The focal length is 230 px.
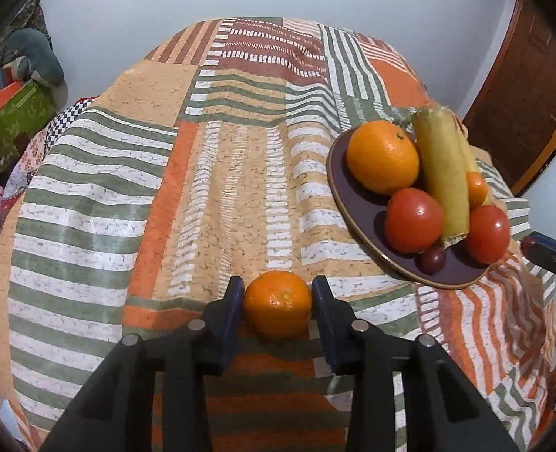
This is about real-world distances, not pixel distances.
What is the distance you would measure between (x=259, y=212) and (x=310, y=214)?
38 mm

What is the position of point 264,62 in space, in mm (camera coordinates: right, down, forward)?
(-19, -232, 262)

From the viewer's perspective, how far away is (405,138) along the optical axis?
0.153 m

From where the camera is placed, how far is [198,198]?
6.29 inches

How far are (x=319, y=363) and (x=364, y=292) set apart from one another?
0.052 meters

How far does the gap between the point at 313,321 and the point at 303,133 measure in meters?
0.162

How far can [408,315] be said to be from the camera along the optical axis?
120 millimetres

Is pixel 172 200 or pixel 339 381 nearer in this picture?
pixel 339 381

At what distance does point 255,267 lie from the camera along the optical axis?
0.144 meters

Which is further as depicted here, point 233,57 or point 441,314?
point 233,57

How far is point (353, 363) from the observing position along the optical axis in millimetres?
64

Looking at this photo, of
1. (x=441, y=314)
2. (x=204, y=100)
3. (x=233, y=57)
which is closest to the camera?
(x=441, y=314)

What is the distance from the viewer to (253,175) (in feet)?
0.620

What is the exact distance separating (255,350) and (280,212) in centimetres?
9.9

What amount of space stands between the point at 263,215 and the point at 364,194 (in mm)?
85

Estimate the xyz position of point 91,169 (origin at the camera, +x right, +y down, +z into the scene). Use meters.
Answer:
(-0.151, -0.046, 0.133)

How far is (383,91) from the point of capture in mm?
307

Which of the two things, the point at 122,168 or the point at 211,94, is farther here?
the point at 211,94

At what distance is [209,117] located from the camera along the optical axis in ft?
0.717

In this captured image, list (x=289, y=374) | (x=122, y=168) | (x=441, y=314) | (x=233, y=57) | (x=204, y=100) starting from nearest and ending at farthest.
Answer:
(x=289, y=374) < (x=441, y=314) < (x=122, y=168) < (x=204, y=100) < (x=233, y=57)

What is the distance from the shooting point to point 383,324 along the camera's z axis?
11.7 cm

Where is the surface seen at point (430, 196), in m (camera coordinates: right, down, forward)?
(0.109, -0.021, 0.135)

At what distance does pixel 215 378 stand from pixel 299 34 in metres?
0.506
